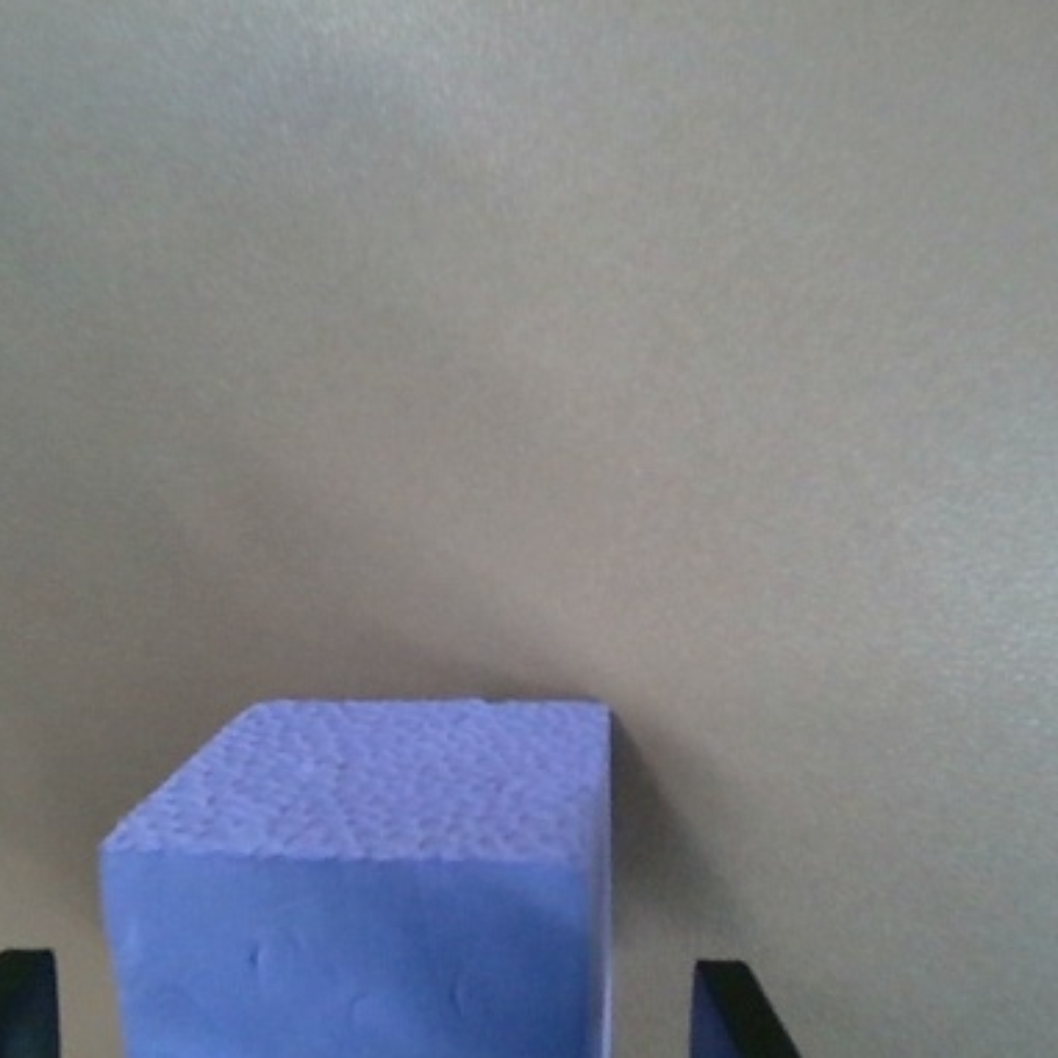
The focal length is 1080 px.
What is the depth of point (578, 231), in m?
0.16
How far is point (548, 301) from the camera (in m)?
0.16
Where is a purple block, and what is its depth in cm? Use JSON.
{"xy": [359, 898], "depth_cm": 11.4}
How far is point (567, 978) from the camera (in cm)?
11.3
